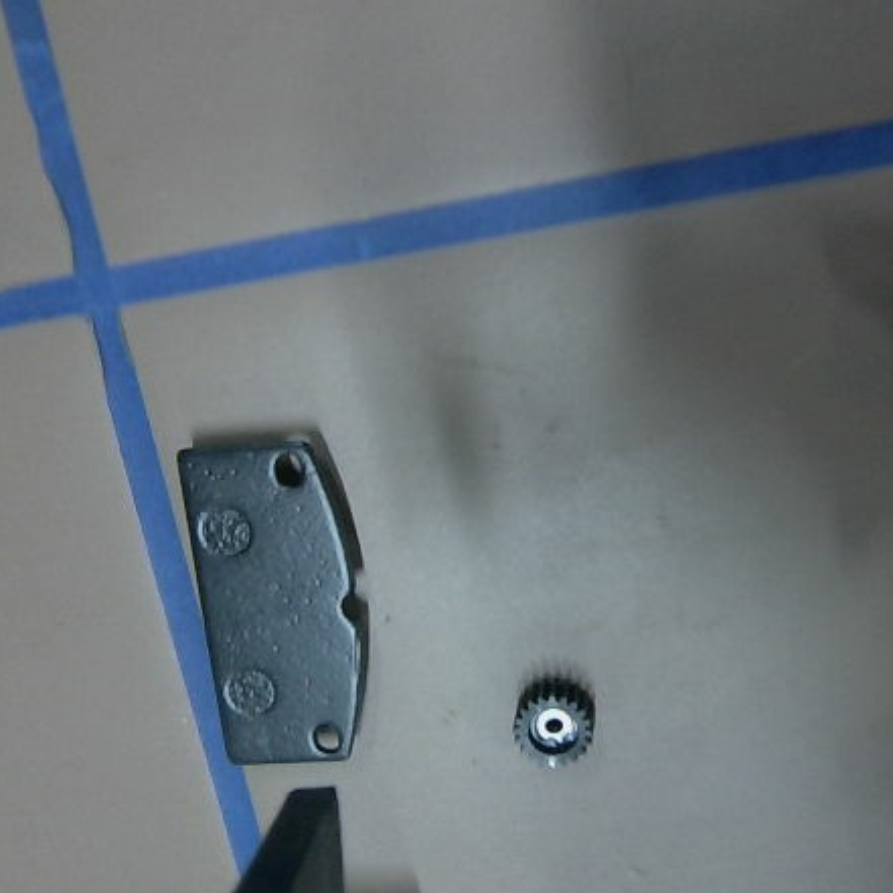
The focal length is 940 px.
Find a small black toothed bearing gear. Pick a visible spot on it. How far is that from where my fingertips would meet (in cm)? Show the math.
Where the fingertips would meet: pixel (621, 804), depth ≈ 16.0 cm
Small black toothed bearing gear: pixel (553, 711), depth ≈ 24.9 cm
Forward = object depth - fingertip depth = 24.9 - 16.0 = 8.9 cm
Right of the fingertips ≈ -1.1 cm
Down from the fingertips ≈ 0.7 cm
Straight-line distance = sqrt(forward^2 + right^2 + down^2) = sqrt(8.9^2 + (-1.1)^2 + 0.7^2) = 9.0 cm
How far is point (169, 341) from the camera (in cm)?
24.1
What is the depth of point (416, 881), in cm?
27.4
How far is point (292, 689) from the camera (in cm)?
25.1
